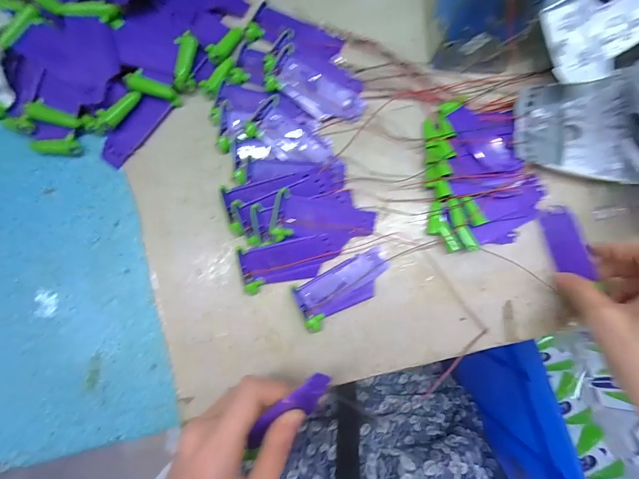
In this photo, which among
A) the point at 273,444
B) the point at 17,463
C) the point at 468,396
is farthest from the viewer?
the point at 468,396

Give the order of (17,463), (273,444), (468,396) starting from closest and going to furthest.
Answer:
(273,444)
(17,463)
(468,396)

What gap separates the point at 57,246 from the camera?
27.7 cm

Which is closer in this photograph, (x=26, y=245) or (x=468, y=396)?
(x=26, y=245)

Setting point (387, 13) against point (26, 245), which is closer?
point (26, 245)

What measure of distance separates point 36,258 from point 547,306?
456mm

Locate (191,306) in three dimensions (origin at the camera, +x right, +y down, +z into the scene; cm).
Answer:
(-11.4, 6.0, 27.4)

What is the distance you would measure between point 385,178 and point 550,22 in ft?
0.594

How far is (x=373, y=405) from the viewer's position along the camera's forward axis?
14.67 inches

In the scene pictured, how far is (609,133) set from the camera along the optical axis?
280mm

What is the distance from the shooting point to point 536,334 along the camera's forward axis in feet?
0.872

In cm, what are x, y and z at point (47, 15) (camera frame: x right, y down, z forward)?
(-23.3, -19.2, 26.4)

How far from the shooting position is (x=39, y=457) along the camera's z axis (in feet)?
0.842

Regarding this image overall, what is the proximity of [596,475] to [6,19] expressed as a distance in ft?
3.170

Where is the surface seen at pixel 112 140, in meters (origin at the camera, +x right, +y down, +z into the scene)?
(-0.187, -0.089, 0.279)

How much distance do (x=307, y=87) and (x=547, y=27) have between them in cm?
20.4

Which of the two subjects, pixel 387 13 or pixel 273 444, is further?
pixel 387 13

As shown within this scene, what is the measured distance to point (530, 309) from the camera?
0.271 metres

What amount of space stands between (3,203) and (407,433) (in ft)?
1.524

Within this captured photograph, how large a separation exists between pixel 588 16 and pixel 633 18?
0.103ft

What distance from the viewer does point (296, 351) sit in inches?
10.60

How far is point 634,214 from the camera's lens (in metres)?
0.281

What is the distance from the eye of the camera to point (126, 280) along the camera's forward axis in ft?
0.893
